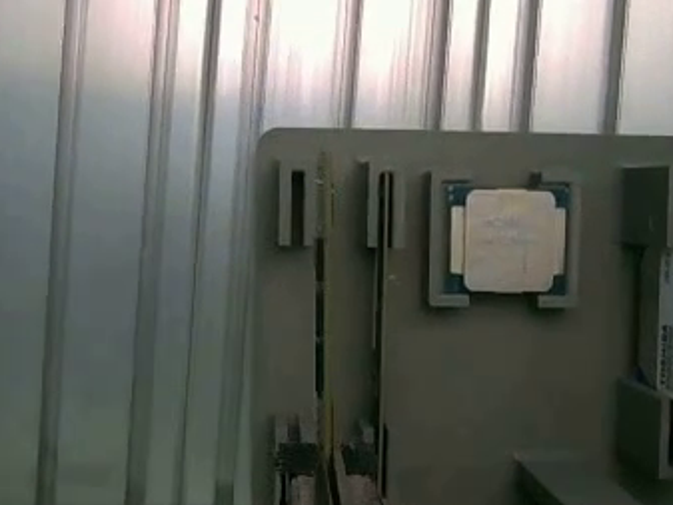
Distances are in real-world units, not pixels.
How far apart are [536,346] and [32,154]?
0.24 meters

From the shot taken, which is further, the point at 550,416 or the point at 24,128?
the point at 550,416

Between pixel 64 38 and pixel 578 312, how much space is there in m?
0.26

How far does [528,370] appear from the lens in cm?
35.5

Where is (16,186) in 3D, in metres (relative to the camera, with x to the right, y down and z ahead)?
(-0.140, -0.029, 0.334)

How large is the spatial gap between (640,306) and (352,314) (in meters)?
0.13

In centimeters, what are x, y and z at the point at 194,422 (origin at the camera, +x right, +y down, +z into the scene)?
(-6.3, 7.5, 34.8)

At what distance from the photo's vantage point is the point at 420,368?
1.147ft

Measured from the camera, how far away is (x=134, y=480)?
0.35m

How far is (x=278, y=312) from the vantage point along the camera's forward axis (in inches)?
13.50

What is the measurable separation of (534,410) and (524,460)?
22mm

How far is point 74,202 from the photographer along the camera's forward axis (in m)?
0.34

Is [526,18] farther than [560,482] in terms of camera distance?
Yes

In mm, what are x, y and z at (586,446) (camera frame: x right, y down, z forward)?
(111, 86, 361)

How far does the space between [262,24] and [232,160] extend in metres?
0.06

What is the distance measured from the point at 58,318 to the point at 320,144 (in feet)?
0.45

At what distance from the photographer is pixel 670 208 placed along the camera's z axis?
318mm

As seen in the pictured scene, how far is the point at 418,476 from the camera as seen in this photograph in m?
0.35

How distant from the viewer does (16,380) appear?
33.9 centimetres

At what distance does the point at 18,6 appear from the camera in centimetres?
33.0
